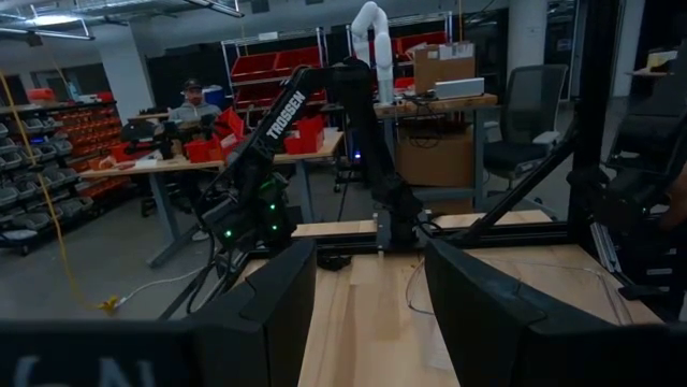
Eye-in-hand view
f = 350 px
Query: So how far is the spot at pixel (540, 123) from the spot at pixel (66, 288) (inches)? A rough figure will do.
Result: Roughly 144 in.
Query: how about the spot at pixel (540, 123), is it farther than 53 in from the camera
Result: Yep.
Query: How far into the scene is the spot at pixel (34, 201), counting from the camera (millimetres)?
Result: Roughly 3379 mm.
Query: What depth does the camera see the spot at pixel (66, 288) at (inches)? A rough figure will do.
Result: Roughly 98 in.
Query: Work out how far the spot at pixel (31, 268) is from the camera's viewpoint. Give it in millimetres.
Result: Roughly 2862 mm.
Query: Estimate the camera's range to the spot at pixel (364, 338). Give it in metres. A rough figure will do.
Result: Roughly 0.54 m.
